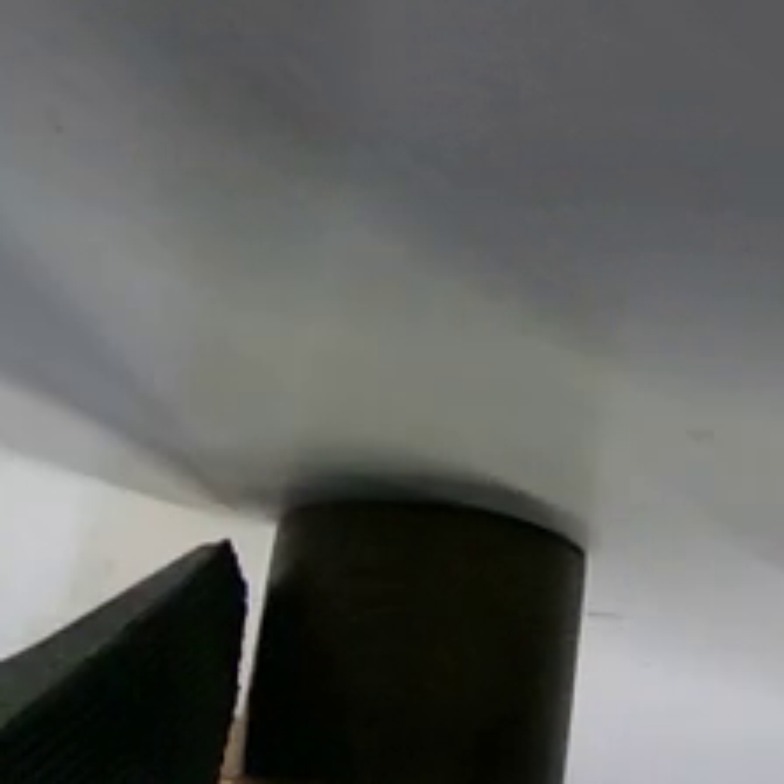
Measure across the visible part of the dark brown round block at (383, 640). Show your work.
True span ≈ 3.5 cm
Edges: (256, 626), (576, 662)
Span in the image = √((576 − 256)² + (662 − 626)²) = 322 px
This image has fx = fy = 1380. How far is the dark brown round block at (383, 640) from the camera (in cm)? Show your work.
Depth = focal length × true span / span in the image = 1380 × 3.5 / 322 = 15.0 cm
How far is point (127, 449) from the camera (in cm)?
15.1
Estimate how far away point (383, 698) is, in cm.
13.9
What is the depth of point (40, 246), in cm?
10.1
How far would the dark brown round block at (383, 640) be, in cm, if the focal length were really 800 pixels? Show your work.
Depth = focal length × true span / span in the image = 800 × 3.5 / 322 = 8.7 cm
